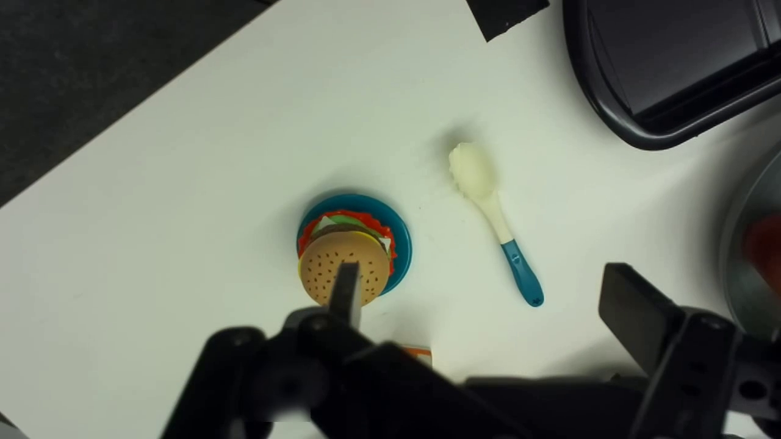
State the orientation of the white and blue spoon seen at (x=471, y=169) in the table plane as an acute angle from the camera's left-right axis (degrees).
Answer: 60°
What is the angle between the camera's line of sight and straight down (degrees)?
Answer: 20°
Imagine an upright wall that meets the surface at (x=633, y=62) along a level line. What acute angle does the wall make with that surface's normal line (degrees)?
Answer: 3°
